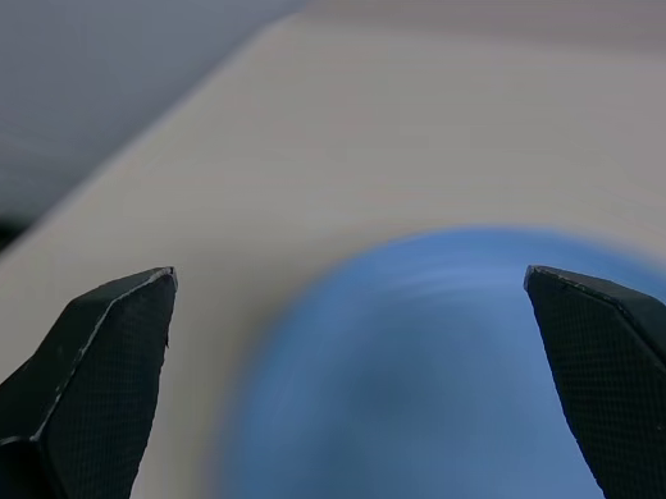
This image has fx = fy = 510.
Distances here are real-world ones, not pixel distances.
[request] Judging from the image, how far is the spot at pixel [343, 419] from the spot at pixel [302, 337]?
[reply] 34 millimeters
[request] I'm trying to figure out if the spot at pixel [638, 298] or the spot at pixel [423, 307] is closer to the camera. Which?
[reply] The spot at pixel [638, 298]
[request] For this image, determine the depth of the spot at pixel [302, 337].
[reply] 191 millimeters
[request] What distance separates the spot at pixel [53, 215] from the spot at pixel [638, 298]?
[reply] 281 millimeters
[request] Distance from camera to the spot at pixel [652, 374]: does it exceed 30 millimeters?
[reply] Yes
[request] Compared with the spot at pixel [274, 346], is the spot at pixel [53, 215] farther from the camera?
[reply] Yes
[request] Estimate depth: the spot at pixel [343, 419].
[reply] 173 millimeters
